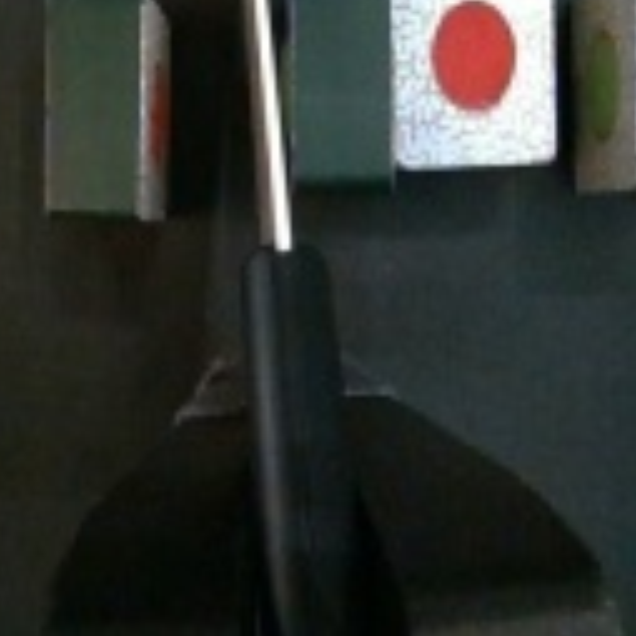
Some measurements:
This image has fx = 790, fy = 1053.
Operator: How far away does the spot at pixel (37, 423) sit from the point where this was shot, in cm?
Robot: 20.3 cm
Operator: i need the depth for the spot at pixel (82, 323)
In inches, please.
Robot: 8.0 in
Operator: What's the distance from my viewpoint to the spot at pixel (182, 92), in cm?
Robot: 20.2 cm
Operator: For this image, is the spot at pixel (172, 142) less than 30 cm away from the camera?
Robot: Yes
